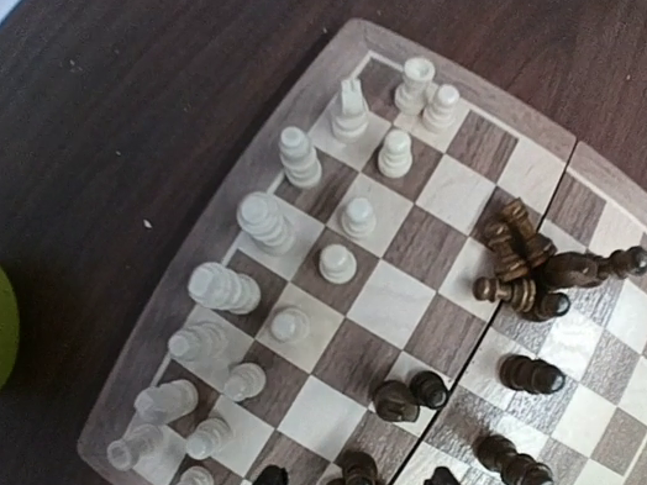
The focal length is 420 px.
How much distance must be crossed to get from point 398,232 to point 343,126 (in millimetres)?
55

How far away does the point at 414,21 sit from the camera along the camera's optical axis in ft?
0.789

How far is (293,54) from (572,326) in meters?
0.219

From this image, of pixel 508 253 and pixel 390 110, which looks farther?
pixel 390 110

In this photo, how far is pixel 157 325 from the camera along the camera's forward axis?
0.189 meters

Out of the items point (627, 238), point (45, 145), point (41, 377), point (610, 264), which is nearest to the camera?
point (610, 264)

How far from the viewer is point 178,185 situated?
228 mm

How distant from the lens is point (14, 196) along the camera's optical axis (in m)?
0.237

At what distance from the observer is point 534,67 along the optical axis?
230mm

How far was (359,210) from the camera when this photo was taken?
16.5cm

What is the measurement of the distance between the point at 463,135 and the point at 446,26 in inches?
3.84

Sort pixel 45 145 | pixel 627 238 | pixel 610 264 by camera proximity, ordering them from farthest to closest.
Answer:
pixel 45 145 > pixel 627 238 > pixel 610 264

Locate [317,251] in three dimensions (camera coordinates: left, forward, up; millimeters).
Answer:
(3, 189, -4)

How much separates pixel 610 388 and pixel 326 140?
19.2 cm

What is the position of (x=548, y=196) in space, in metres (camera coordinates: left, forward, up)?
(-0.112, 0.187, 0.024)

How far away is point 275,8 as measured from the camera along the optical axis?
0.816 ft

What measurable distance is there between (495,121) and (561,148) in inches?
1.53

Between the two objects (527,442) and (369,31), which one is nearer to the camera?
(527,442)

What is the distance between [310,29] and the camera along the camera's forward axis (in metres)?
0.243

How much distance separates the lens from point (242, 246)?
193mm

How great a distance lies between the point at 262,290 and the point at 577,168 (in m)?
0.172

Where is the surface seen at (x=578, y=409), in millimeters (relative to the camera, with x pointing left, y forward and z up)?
(-125, 166, -81)

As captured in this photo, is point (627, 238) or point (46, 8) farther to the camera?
point (46, 8)
